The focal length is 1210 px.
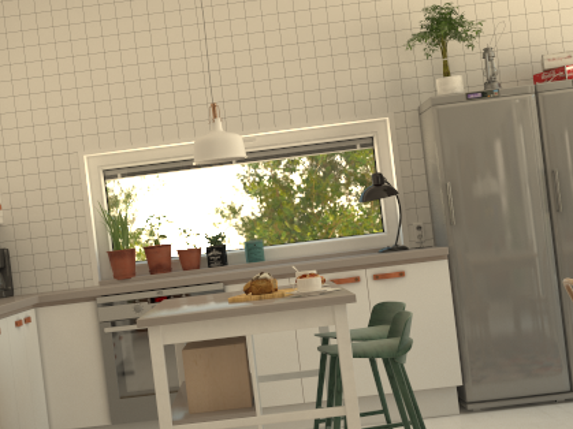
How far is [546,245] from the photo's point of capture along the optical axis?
6.79 m

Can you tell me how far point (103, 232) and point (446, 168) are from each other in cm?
211

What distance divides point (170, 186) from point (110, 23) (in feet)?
3.43

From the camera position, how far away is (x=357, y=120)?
7283mm

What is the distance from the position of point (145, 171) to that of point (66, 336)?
127cm

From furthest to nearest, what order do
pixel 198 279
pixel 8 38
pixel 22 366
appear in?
pixel 8 38 > pixel 198 279 > pixel 22 366

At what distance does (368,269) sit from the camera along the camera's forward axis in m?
6.71

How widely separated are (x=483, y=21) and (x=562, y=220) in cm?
117

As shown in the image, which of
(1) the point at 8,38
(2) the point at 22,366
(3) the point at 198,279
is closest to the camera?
(2) the point at 22,366

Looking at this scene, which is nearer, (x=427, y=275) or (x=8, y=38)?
(x=427, y=275)

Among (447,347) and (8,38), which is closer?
(447,347)

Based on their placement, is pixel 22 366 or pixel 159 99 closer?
pixel 22 366

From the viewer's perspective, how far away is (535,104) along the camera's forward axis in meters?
6.80

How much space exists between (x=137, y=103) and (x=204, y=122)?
1.37ft

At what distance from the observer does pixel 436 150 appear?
6.79 meters

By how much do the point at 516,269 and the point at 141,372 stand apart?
6.99ft

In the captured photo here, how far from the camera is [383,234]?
7429 mm

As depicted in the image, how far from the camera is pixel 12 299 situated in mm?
6336

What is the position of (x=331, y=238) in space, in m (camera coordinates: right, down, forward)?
(0.27, 0.15, 7.44)

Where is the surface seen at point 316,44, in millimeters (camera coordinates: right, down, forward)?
(174, -1011, 7287)

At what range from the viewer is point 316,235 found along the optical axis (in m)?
7.44

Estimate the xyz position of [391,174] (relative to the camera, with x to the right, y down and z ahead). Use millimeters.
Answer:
(630, -242, 7426)

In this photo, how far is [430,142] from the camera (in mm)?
6985
